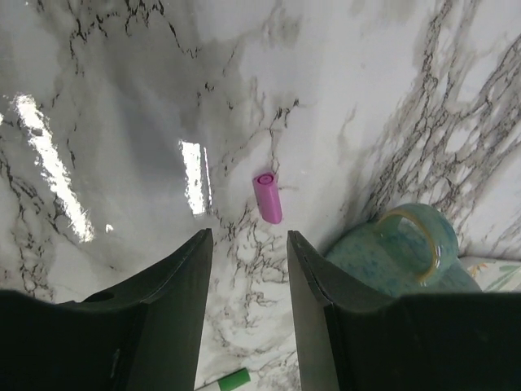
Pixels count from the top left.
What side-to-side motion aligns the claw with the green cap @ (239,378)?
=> 1.6 cm to the left
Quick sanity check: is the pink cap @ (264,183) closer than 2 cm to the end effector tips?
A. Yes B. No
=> B
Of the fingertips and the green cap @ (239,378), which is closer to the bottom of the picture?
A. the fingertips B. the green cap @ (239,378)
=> B
